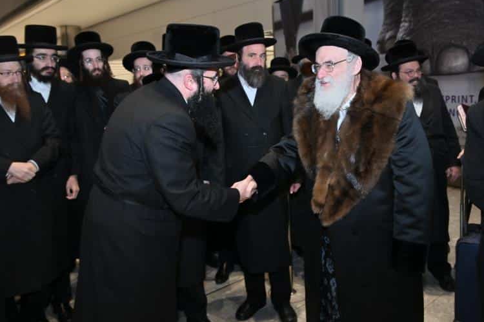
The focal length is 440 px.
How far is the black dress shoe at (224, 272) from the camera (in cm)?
353.7
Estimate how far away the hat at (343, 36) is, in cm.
184.0
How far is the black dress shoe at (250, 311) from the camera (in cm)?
277.0
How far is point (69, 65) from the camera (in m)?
3.33
